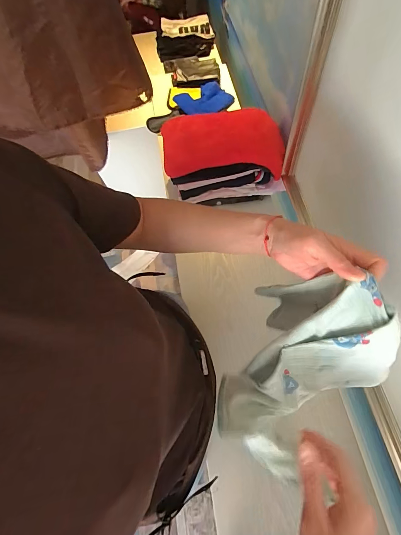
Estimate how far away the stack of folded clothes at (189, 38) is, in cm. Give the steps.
Edge pixels: (156, 38), (214, 38)
Actual size ~ 22.2 cm
Size in the image = 214 - 156 = 58 px
Focal length ~ 300 px
Depth = focal length * actual size / size in the image = 300 * 22.2 / 58 = 114.8 cm
